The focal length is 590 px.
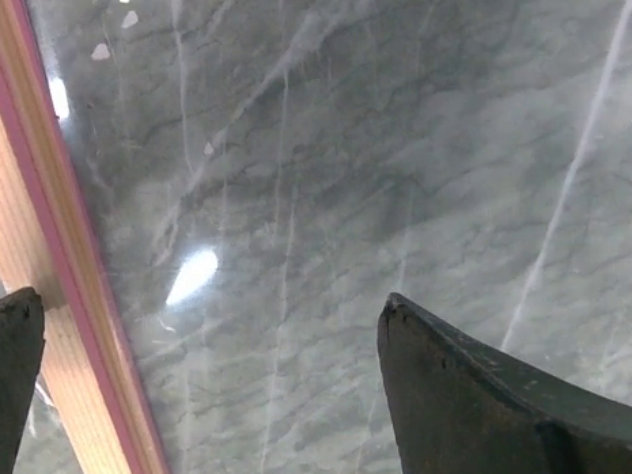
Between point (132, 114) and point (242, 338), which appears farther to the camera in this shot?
point (242, 338)

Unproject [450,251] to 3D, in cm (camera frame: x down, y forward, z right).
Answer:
(0.4, 17.7, 3.8)

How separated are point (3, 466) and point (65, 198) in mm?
65

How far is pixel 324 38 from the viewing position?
14.1 centimetres

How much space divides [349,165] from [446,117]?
0.03 metres

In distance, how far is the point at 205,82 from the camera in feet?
0.47

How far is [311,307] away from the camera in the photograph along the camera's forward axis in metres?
0.18

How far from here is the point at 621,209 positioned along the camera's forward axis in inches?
6.99

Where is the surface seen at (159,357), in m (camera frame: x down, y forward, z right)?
(0.039, 0.184, -0.051)

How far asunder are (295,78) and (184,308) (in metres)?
0.08

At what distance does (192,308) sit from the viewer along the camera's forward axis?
176 mm

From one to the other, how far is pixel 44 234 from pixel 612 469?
0.12 m

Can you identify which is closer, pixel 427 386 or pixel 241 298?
pixel 427 386

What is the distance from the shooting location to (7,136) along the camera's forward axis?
12.1 cm

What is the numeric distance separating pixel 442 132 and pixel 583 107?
3.6 centimetres

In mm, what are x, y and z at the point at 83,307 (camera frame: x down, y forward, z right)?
(19, 153, -63)

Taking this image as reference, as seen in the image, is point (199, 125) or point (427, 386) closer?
point (427, 386)

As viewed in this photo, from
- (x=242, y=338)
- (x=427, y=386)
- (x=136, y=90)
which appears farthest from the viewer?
(x=242, y=338)

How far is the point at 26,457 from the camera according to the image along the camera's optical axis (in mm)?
201

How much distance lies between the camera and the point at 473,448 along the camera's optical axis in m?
0.09

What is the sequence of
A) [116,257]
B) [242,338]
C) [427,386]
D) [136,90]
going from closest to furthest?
[427,386], [136,90], [116,257], [242,338]

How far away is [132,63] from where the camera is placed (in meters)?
0.14

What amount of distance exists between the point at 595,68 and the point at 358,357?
0.348 feet
